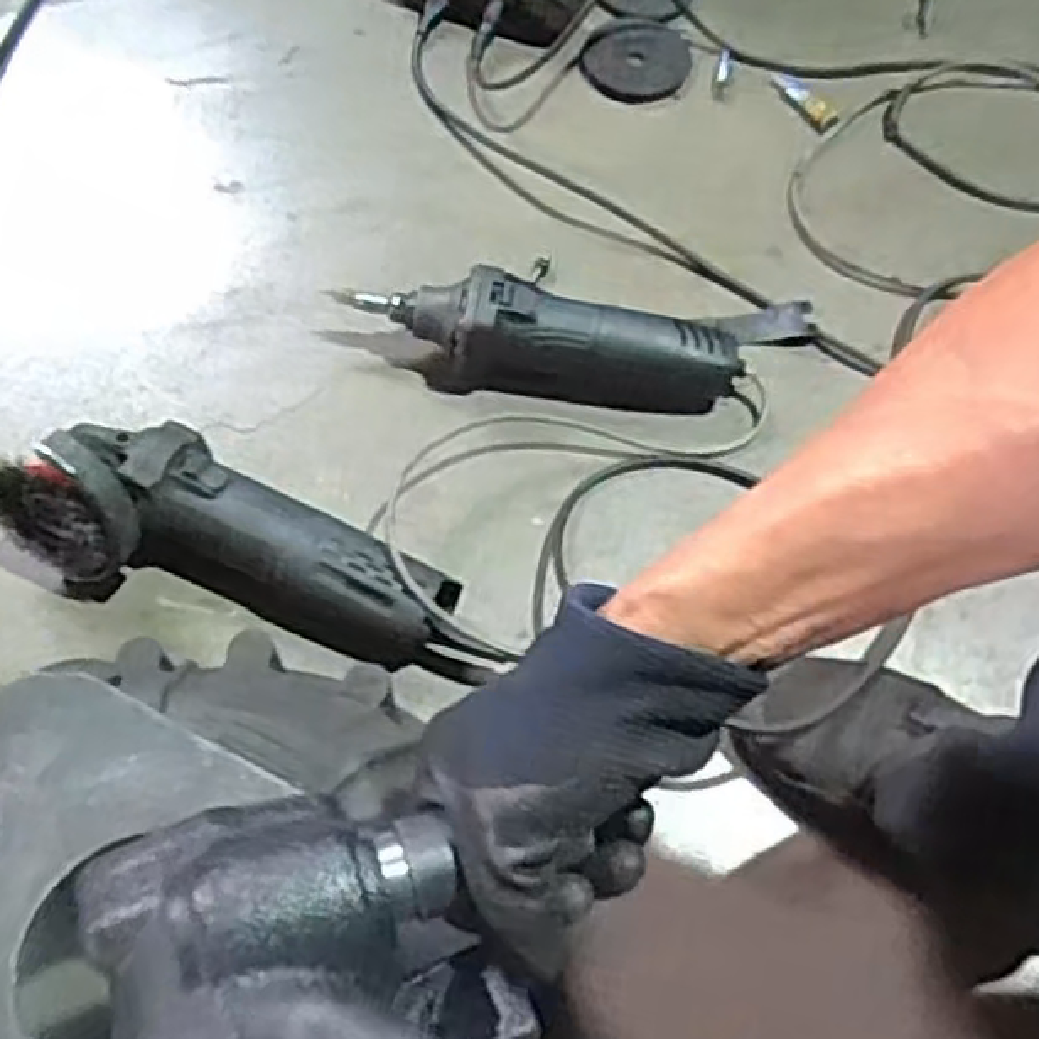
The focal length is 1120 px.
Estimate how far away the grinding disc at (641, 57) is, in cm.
97.7
